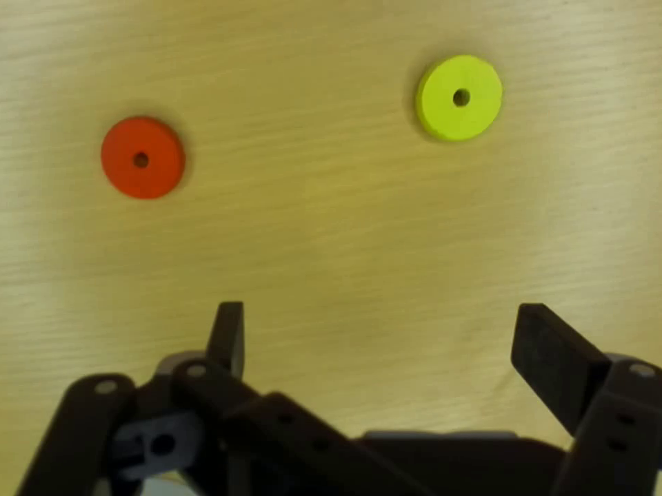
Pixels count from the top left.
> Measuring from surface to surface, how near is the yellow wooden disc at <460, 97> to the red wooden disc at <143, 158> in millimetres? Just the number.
105
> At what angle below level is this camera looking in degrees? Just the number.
72
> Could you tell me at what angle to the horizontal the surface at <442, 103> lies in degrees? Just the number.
3
